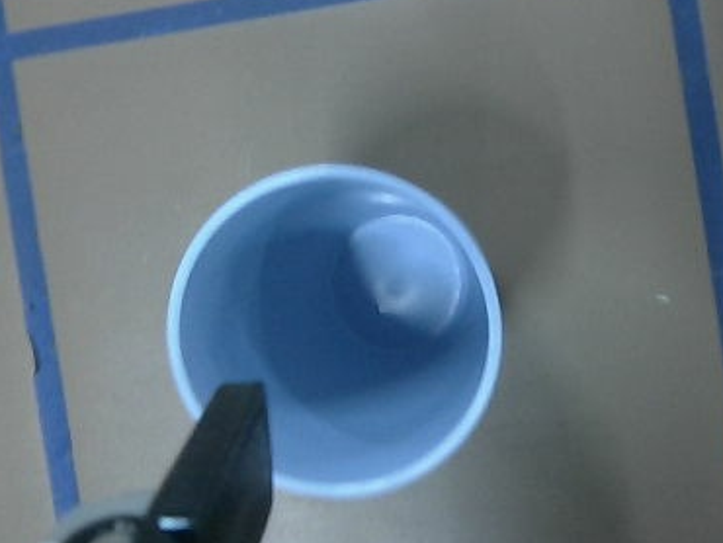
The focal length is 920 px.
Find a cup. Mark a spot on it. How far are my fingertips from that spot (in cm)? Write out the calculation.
Where the fingertips would meet: at (541, 407), depth ≈ 15.9 cm
Cup: at (335, 288), depth ≈ 31.3 cm
Forward = object depth − fingertip depth = 31.3 − 15.9 = 15.4 cm
Right of the fingertips ≈ -5.9 cm
Down from the fingertips ≈ -0.4 cm
Distance = √(forward² + right² + down²) = √(15.4² + (-5.9)² + (-0.4)²) = 16.5 cm
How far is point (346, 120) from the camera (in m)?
0.314
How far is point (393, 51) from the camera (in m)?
0.313
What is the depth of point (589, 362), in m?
0.312
